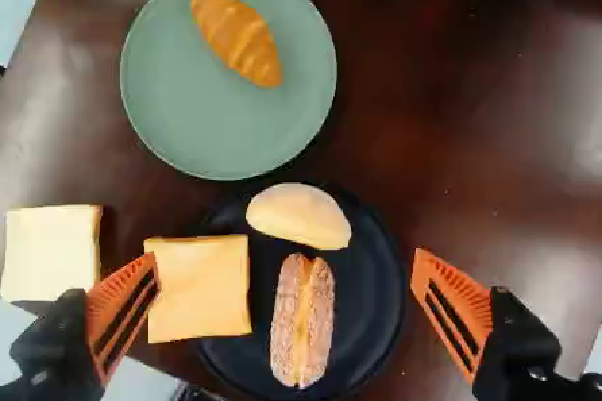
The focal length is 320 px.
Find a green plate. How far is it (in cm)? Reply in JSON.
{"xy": [220, 127], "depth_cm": 39.9}
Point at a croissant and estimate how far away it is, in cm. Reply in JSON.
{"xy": [235, 31], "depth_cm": 36.0}
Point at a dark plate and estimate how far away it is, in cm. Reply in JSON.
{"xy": [367, 269], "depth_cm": 38.0}
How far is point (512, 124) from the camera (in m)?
0.39
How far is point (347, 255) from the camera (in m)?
0.38
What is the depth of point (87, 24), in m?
0.41
